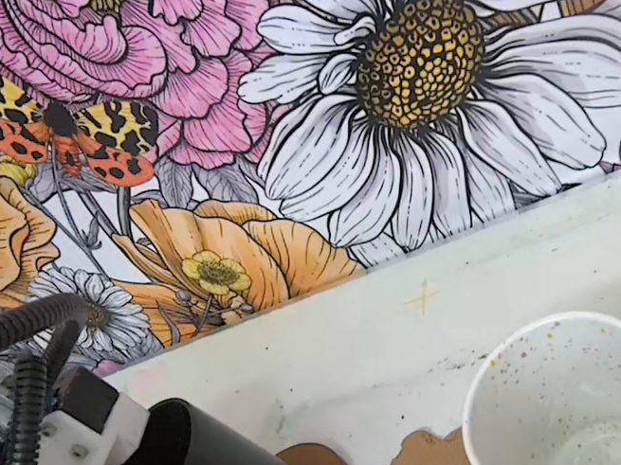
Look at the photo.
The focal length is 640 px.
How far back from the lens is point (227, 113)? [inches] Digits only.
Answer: 21.0
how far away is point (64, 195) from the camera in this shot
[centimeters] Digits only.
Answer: 62.6
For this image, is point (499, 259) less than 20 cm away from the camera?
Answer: No
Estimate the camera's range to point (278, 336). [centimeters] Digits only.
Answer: 59.6
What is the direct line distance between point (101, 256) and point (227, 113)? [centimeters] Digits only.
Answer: 22.1
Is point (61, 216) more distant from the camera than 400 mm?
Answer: Yes
